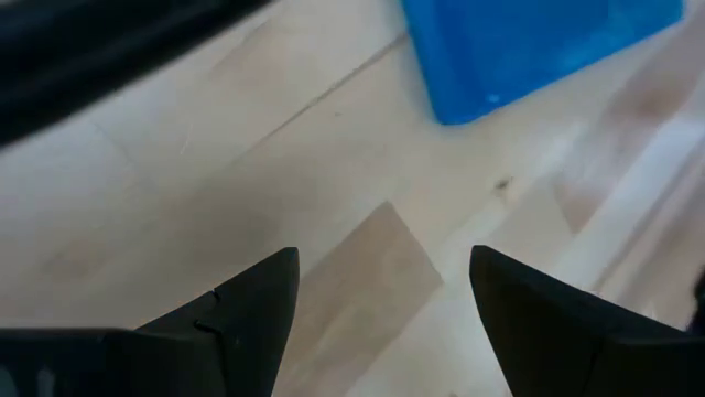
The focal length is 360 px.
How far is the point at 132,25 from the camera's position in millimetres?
94

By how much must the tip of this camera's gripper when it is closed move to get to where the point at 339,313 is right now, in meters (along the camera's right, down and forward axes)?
(-0.016, 0.021, 0.020)

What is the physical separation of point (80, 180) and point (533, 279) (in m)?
0.115

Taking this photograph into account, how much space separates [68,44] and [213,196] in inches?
2.03

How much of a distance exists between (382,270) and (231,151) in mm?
69

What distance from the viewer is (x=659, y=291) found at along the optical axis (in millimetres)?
231

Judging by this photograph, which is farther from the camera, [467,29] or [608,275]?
[608,275]

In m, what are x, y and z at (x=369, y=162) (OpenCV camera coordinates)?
(0.005, -0.014, 0.129)

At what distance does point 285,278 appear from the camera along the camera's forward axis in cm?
9.0

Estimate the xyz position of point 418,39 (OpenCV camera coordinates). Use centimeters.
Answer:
(2.3, -5.9, 12.9)

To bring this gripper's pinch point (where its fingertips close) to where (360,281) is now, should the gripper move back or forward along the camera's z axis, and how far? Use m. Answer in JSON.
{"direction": "forward", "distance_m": 0.022}

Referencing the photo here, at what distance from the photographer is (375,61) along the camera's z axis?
0.416 ft

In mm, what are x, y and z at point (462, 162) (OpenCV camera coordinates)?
(45, -16, 148)

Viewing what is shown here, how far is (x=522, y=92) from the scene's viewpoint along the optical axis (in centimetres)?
14.9

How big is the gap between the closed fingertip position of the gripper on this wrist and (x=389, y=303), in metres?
0.035

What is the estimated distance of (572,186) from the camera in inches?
7.16

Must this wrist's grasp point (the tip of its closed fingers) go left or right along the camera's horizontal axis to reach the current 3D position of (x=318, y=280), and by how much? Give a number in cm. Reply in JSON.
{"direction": "left", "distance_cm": 2.3}

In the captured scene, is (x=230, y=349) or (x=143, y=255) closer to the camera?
(x=230, y=349)

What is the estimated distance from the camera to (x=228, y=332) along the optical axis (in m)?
0.061

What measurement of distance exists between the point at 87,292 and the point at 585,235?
0.716 feet

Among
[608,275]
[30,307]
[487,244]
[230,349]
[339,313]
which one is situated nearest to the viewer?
[230,349]

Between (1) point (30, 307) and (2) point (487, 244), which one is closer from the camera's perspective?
(1) point (30, 307)

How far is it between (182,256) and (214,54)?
6.0 centimetres

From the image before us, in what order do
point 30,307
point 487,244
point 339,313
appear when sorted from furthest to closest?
point 487,244 → point 339,313 → point 30,307

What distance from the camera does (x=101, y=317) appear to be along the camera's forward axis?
0.319 feet

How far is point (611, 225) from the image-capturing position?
20.1 centimetres

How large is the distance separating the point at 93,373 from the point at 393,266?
0.111 metres
